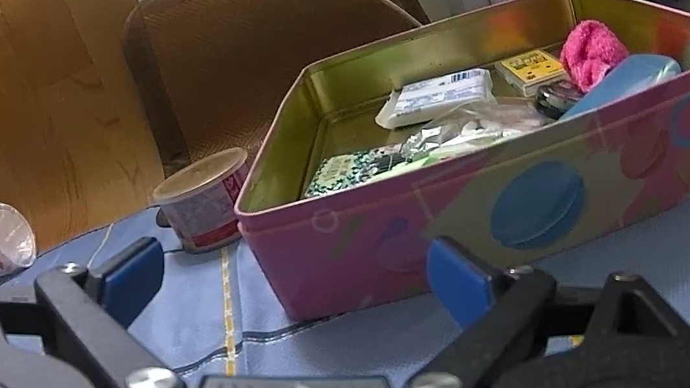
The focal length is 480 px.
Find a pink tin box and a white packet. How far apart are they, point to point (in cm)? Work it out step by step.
Pink tin box: pixel (500, 206), depth ≈ 20.4 cm
White packet: pixel (440, 97), depth ≈ 42.3 cm
Difference in the image plane ≈ 7.5 cm
Depth difference = 42.3 - 20.4 = 21.9 cm
Total distance = √(difference in the image plane² + depth difference²) = √(7.5² + 21.9²) = 23.1 cm
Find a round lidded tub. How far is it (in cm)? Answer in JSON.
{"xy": [205, 208], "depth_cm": 36.0}
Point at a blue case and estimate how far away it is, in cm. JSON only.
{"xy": [628, 80], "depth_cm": 26.2}
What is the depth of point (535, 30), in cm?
45.3
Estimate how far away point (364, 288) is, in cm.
23.1
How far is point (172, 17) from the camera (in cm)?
57.7
